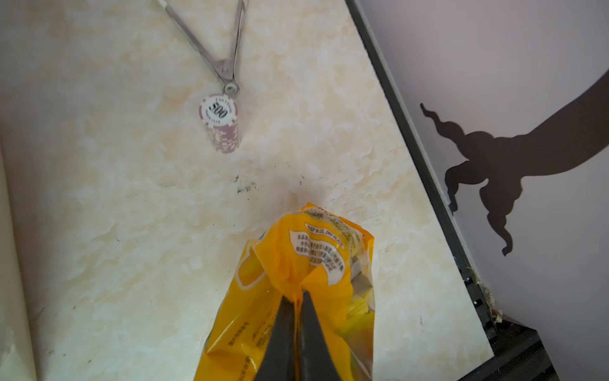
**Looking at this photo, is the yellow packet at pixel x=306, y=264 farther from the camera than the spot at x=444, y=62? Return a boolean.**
False

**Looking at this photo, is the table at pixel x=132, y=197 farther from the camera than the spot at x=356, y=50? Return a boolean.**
False

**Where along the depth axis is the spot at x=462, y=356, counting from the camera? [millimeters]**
Roughly 279 mm.

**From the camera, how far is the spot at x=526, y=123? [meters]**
Roughly 0.26 m.

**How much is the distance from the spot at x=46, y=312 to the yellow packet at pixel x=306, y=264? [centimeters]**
Roughly 29 cm.

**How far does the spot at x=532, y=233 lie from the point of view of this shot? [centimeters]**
Roughly 28 cm.

